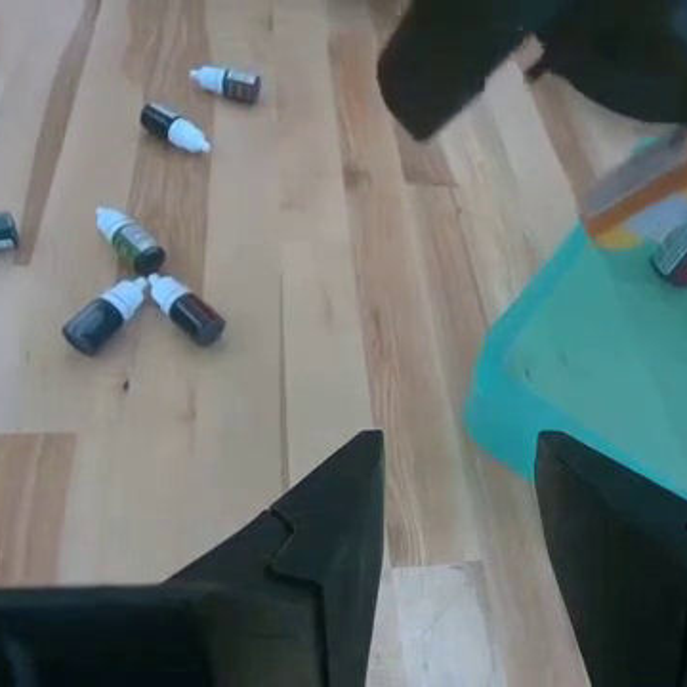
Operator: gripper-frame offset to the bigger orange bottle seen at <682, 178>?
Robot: right by 9.2 centimetres, up by 3.4 centimetres, forward by 13.8 centimetres
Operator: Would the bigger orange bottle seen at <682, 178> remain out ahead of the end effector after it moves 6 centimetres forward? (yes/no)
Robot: yes
